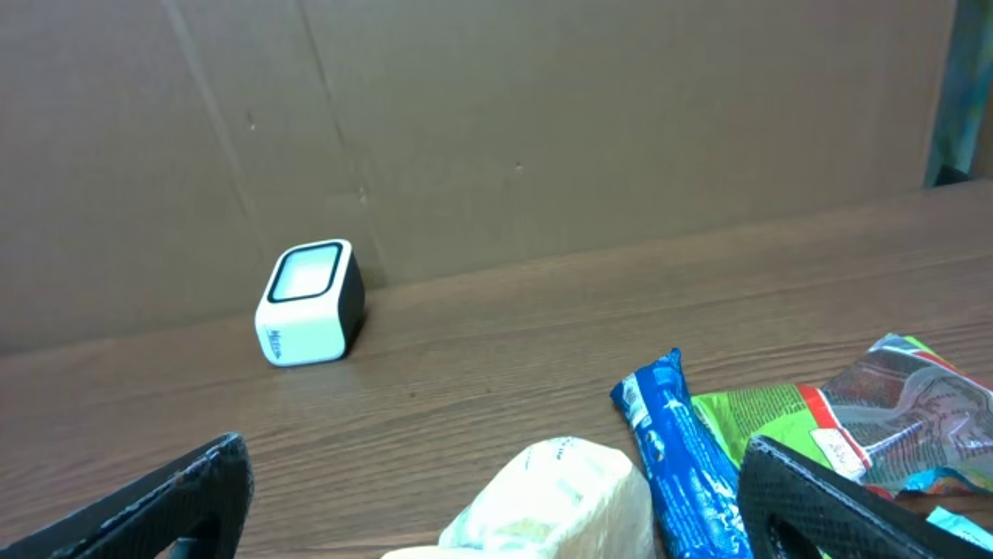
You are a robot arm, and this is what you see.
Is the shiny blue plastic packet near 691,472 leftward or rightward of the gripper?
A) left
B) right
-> B) right
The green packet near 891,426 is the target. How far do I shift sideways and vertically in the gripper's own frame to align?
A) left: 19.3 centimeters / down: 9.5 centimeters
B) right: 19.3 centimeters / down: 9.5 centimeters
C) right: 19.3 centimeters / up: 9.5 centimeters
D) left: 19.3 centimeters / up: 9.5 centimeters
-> B) right: 19.3 centimeters / down: 9.5 centimeters
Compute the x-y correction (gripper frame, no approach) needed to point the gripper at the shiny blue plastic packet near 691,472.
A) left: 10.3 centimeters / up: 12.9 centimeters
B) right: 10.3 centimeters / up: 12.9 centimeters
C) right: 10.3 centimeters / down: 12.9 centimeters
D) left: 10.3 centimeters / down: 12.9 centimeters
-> C) right: 10.3 centimeters / down: 12.9 centimeters
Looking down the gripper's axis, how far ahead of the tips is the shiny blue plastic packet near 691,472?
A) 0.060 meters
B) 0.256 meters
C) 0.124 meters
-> C) 0.124 meters
